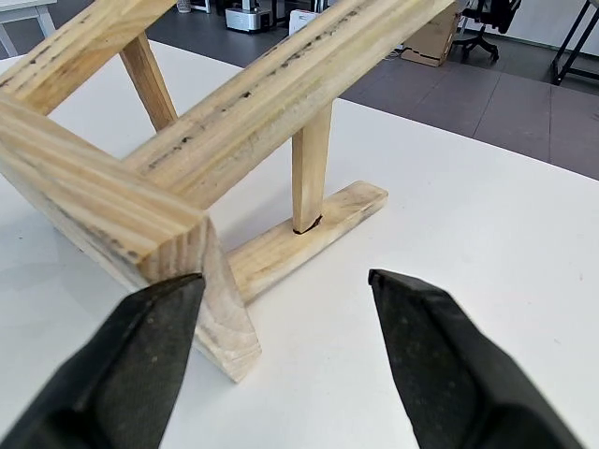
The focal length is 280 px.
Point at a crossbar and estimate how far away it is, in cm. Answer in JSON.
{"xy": [271, 101], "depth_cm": 13.7}
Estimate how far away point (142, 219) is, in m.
0.094
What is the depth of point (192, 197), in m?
0.125
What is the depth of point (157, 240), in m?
0.088
